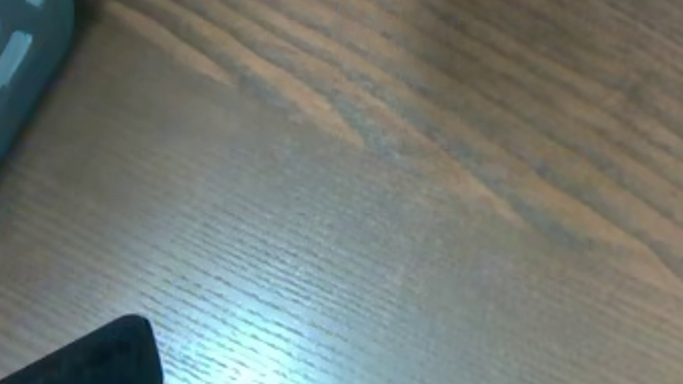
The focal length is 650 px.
Operator: If I'm looking through this camera, how far away is the spot at pixel (193, 79), in meters?
Robot: Around 0.284 m.
Operator: how far is it the spot at pixel (312, 196) to the spot at pixel (416, 282)
I need it in meters.
Robot: It comes to 0.056 m.
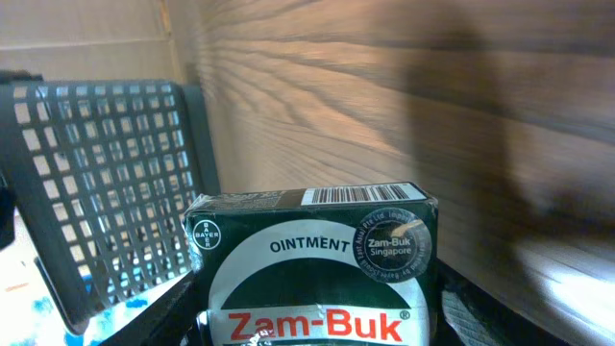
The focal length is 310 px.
Operator: If I'm looking through this camera, how far away is the spot at pixel (202, 306), in meters?
Robot: Around 0.075 m.
Operator: how far is it the spot at pixel (202, 306) to the spot at pixel (427, 180)
I need it in meters.
Robot: It comes to 0.075 m.
